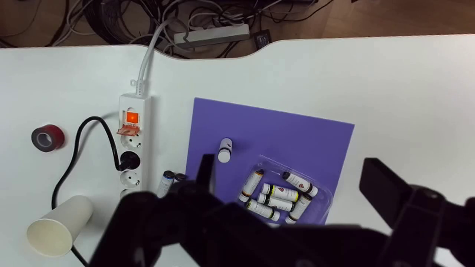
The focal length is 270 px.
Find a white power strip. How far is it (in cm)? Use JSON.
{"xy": [223, 34], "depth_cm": 126.2}
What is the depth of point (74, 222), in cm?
53.9
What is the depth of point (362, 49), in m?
0.51
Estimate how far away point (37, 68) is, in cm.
51.9
